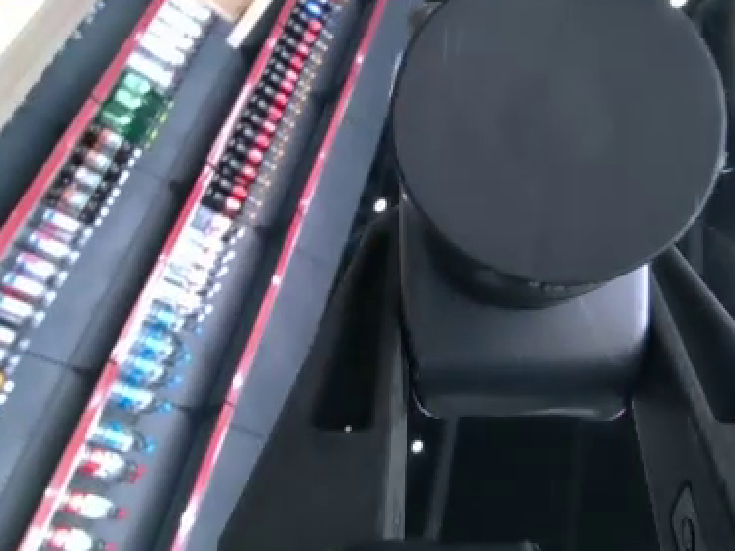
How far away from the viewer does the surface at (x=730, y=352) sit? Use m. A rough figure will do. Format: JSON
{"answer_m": 0.08}
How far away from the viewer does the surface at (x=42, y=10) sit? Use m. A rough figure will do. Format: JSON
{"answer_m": 0.62}
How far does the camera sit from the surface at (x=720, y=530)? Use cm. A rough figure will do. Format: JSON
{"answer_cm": 7}
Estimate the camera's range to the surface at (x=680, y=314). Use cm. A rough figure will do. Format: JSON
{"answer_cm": 9}
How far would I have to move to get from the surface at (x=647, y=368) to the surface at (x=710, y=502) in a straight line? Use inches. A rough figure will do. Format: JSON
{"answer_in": 1}
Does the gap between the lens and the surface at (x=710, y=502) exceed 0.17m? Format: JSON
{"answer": false}
